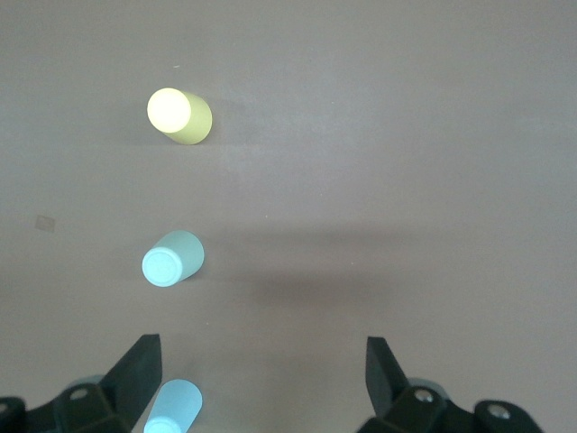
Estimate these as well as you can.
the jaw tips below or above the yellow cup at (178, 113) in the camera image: below
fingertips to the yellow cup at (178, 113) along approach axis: 30 cm
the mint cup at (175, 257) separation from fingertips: 34 cm
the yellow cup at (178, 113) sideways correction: left: 13 cm
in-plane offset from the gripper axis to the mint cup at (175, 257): left: 14 cm; down: 3 cm
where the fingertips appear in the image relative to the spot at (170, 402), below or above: above
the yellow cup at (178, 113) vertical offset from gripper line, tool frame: up: 16 cm
